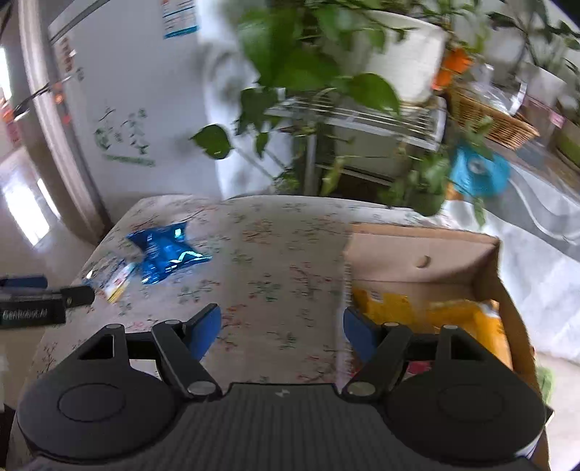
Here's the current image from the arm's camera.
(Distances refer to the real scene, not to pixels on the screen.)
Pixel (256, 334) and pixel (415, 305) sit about 17.7 cm from each other.
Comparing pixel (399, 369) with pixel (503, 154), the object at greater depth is pixel (503, 154).
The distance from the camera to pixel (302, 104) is 33.9 cm.
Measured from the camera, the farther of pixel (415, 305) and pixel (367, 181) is pixel (367, 181).
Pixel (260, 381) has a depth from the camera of 22.9 cm.
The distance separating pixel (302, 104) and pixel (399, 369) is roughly 36.0 cm.
